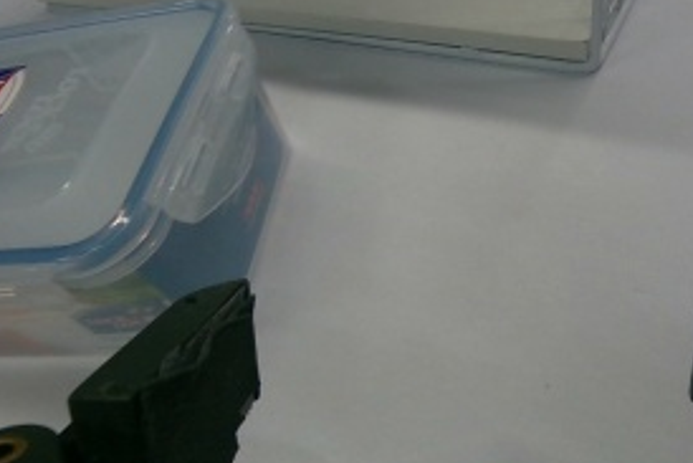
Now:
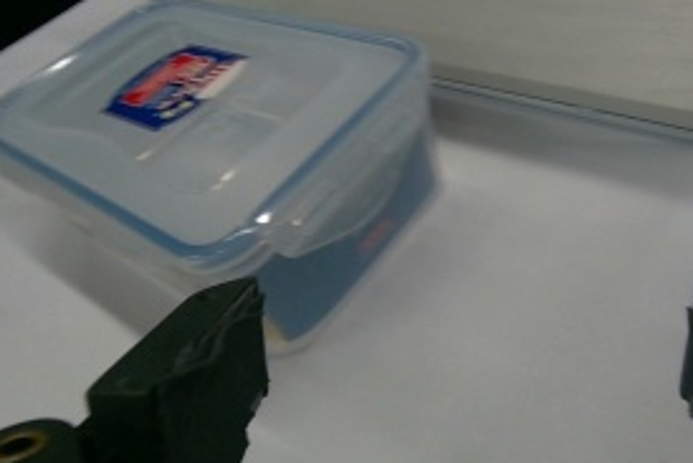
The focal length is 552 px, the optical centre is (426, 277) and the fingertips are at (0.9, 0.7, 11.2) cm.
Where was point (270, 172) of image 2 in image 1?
[131, 149]
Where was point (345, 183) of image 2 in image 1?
[213, 136]
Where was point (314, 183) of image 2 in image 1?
[183, 142]
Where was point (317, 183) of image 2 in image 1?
[186, 141]
